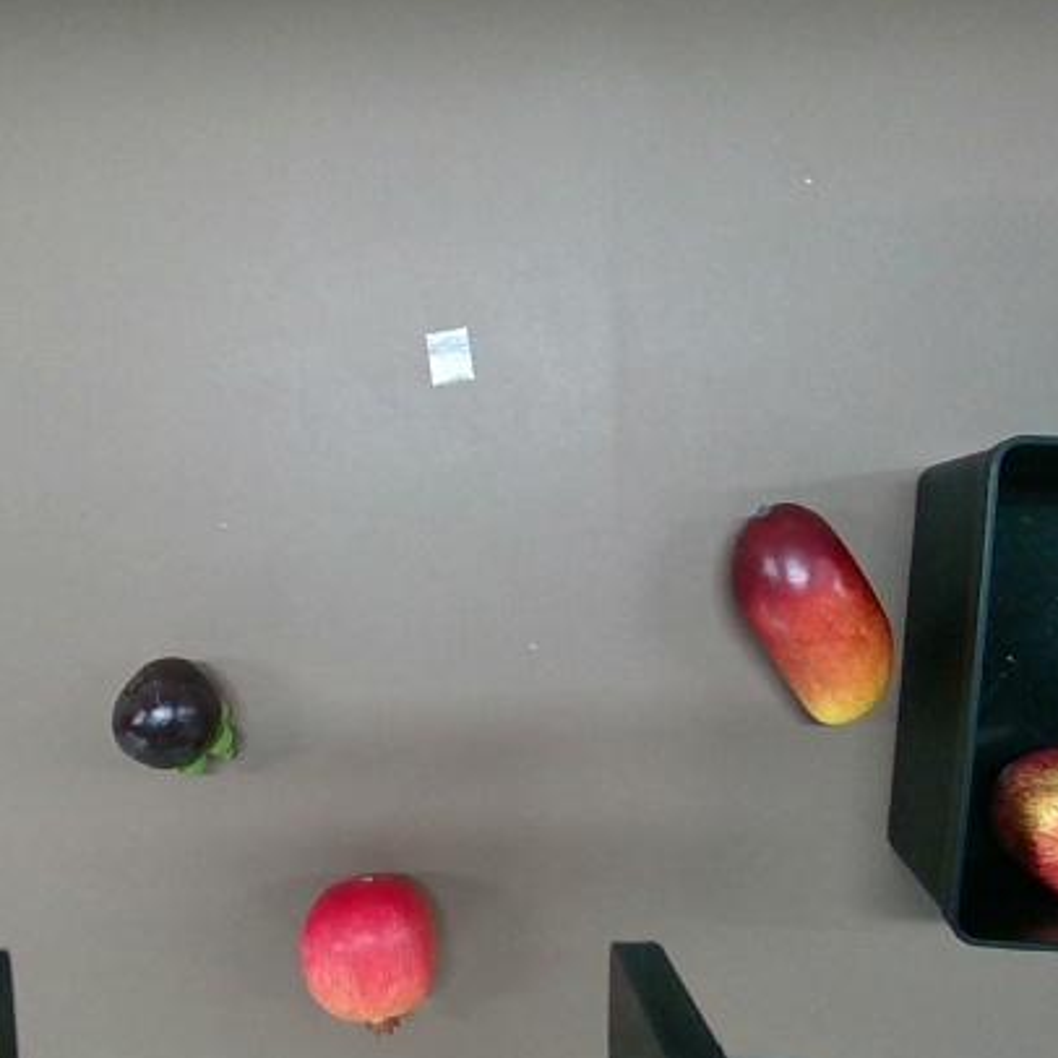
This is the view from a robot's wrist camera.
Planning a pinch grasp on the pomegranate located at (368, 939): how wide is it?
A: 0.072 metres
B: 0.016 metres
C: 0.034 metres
A

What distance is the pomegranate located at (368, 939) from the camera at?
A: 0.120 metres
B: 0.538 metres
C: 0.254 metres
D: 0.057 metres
B

